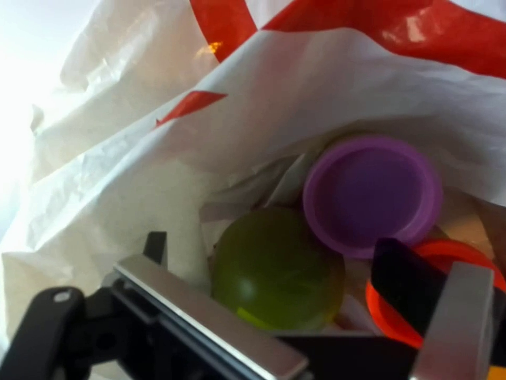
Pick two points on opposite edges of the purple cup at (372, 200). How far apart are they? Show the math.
True span ≈ 4.2 cm
Opposite edges: (352, 137), (384, 237)
Apparent span = sqrt((384 - 352)^2 + (237 - 137)^2) = 105 px
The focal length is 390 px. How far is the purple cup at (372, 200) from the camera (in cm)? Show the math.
Distance from the camera = focal length * true span / apparent span = 390 * 4.2 / 105 = 15.6 cm
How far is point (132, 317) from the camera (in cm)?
10.5
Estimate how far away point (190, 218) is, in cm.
17.3
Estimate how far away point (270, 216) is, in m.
0.175
